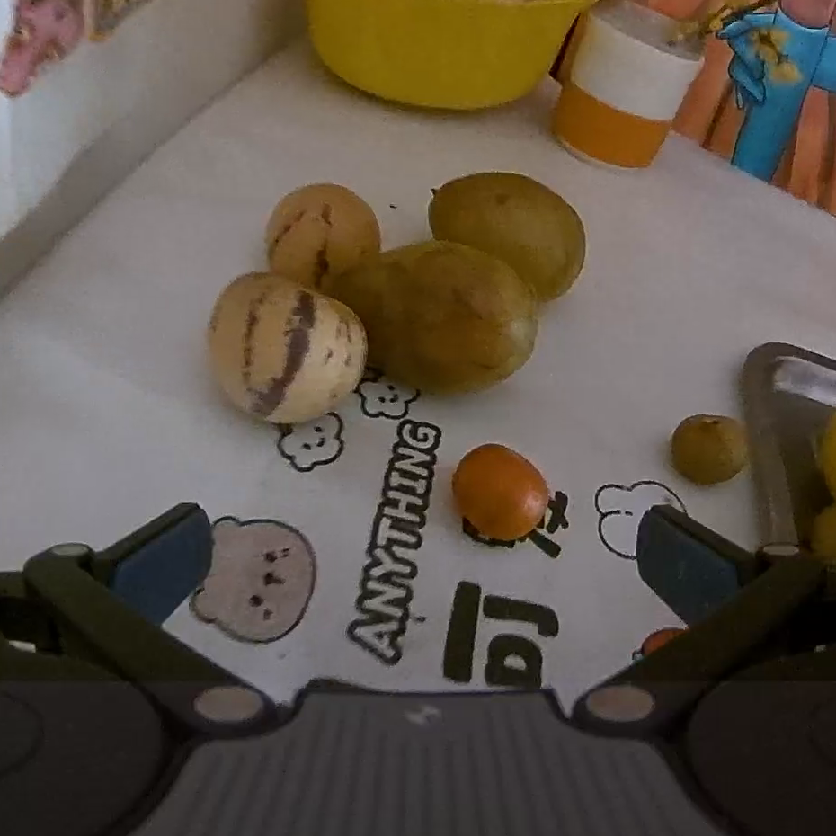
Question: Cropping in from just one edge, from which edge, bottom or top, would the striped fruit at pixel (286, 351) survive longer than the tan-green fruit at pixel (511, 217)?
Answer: Top

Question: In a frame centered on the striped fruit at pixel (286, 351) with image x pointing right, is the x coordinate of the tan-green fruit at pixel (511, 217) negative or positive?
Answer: Positive

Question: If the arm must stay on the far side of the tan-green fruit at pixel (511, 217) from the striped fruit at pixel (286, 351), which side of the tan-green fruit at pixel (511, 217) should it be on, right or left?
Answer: Right

